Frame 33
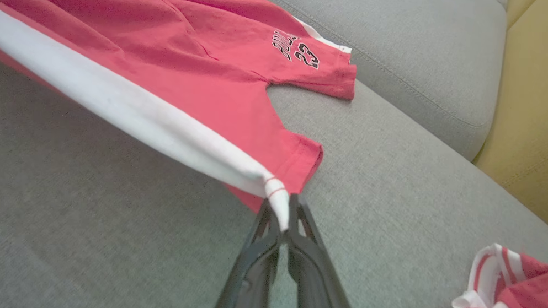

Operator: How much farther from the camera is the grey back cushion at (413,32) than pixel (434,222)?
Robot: ~13.1 inches.
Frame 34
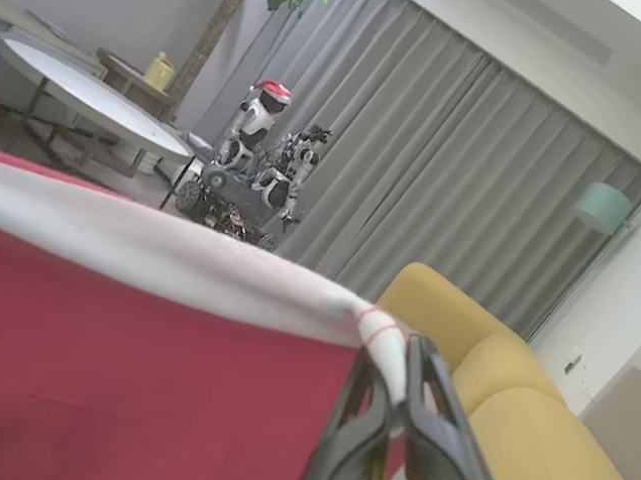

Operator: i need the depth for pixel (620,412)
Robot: ~49.7 inches.
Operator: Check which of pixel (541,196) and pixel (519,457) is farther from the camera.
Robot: Pixel (541,196).
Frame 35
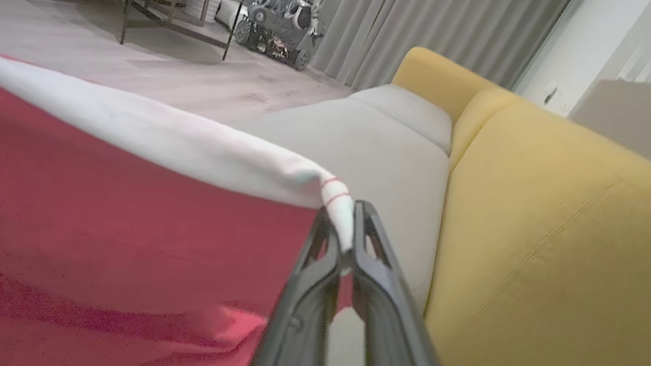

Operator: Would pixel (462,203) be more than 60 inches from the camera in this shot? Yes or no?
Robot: No.
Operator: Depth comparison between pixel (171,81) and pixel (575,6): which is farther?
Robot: Pixel (575,6).
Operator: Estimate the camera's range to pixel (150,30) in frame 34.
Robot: ~129.0 inches.
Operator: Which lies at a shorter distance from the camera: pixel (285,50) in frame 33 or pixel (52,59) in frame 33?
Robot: Pixel (52,59) in frame 33.
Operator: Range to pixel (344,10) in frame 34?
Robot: ~155.2 inches.
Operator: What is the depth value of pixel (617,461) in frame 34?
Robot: ~42.3 inches.
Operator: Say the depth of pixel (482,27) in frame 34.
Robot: ~140.6 inches.
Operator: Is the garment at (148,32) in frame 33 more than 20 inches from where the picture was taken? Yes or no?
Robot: No.
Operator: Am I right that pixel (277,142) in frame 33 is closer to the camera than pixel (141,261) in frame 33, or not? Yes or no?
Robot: No.
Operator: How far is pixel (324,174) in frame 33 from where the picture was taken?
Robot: ~8.4 inches.
